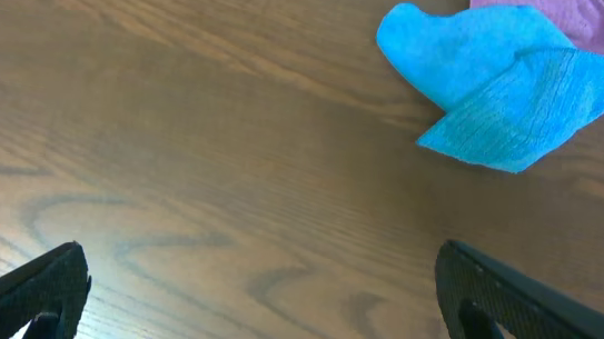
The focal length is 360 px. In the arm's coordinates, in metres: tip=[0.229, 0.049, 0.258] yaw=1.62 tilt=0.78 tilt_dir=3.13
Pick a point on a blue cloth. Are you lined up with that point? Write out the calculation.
Blue cloth: pixel (520, 87)
Where the gripper would land, going straight down: (240, 268)
Gap right in the picture: about 0.288 m
Gap up in the picture: about 0.180 m
Picture right, in the arm's axes = (cos(yaw), sin(yaw)) = (cos(1.62), sin(1.62)) = (-0.049, 0.999)
Picture up, in the arm's axes = (-sin(yaw), cos(yaw)) = (-0.999, -0.049)
Move = gap right * picture right + gap up * picture up = 0.288 * (-0.049, 0.999) + 0.180 * (-0.999, -0.049) = (-0.194, 0.279) m
Goal = tip + move = (0.229, 0.049) + (-0.194, 0.279) = (0.035, 0.328) m
Length of the move = sqrt((-0.194)^2 + 0.279^2) = 0.340 m
Lined up (within 0.02 m)? 0.340 >= 0.02, so no
